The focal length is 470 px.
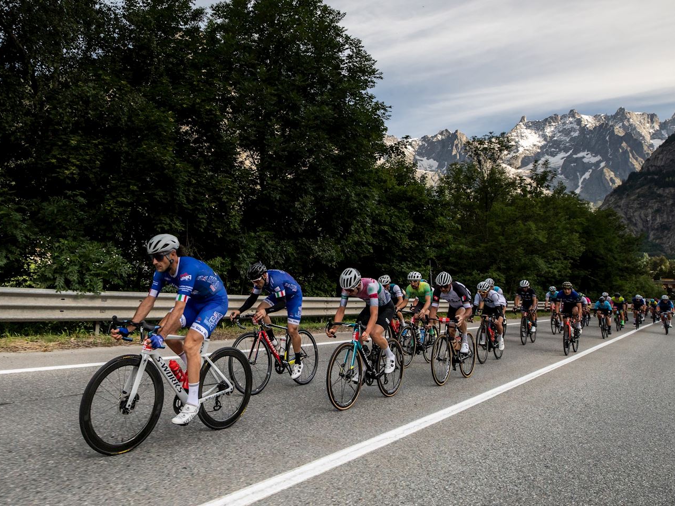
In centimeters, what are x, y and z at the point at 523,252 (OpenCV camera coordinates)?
(1346, -6, 3332)

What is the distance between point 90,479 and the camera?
327 centimetres

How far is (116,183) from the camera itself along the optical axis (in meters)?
12.4

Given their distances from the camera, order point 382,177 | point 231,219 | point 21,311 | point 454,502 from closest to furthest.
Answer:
point 454,502
point 21,311
point 231,219
point 382,177

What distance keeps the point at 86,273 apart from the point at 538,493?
9.18 m

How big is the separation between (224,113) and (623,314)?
2292cm

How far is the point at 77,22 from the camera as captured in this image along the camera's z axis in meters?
12.3

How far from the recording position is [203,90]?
15.0 meters

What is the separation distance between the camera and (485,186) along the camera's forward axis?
37.7 metres

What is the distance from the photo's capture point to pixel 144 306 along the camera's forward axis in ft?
14.2

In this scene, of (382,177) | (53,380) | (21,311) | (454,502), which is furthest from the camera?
(382,177)

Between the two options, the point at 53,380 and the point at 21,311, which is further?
the point at 21,311

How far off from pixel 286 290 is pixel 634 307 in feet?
82.5

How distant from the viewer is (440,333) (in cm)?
785

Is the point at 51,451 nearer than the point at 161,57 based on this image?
Yes

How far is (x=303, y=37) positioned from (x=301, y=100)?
9.51 ft

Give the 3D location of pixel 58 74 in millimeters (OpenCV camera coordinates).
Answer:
(-7201, -4625, 12242)

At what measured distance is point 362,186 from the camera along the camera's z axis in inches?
805

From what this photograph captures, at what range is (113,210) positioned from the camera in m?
12.1

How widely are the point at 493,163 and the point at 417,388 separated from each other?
34145mm

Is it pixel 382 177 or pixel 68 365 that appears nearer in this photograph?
pixel 68 365

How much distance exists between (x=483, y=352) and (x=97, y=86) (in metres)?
11.6

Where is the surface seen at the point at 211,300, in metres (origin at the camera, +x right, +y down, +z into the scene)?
(-1.28, 0.48, 4.80)
